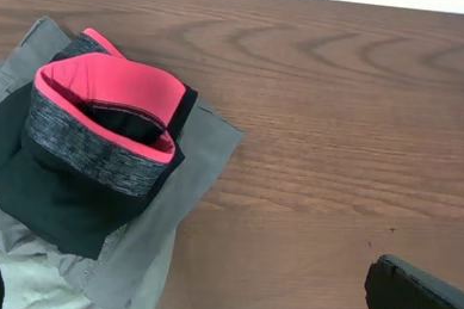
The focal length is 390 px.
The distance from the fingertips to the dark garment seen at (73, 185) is 25.8 cm.
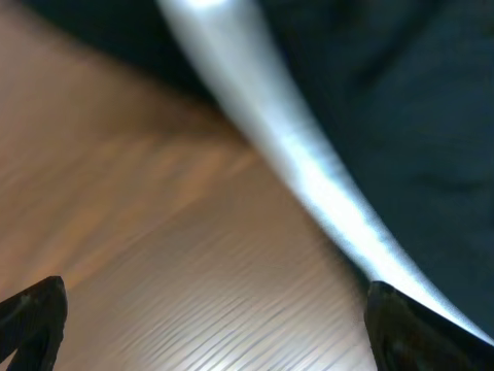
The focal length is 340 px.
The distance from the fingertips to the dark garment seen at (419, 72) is 18.2 cm.
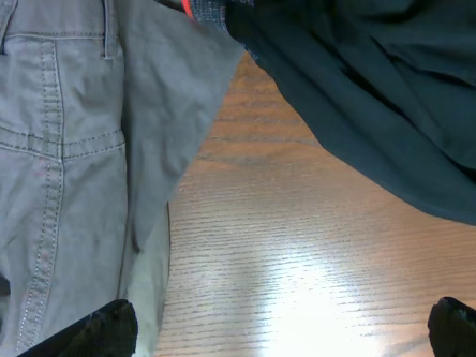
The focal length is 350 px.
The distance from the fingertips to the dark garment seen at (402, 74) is 24.9 cm.
